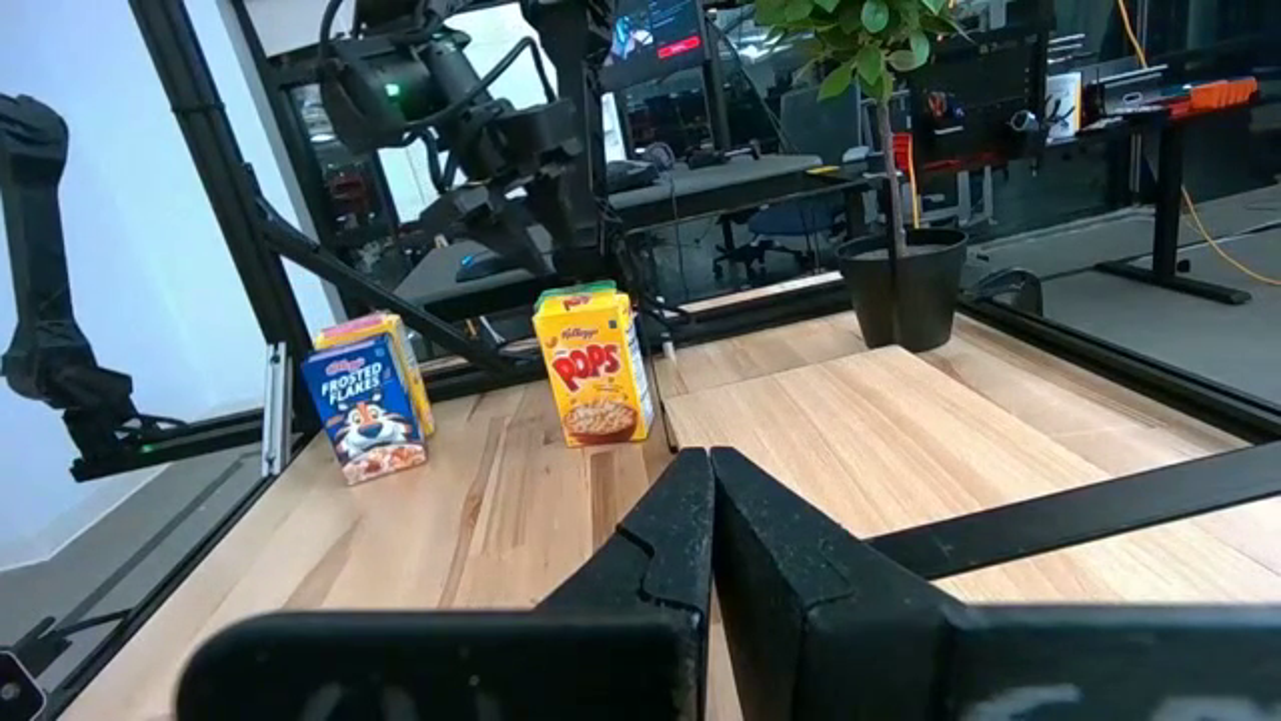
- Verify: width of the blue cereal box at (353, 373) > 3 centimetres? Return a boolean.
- true
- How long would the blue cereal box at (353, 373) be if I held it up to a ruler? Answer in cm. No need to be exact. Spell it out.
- twelve centimetres
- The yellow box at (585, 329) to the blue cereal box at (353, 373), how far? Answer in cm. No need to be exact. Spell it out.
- twenty-one centimetres
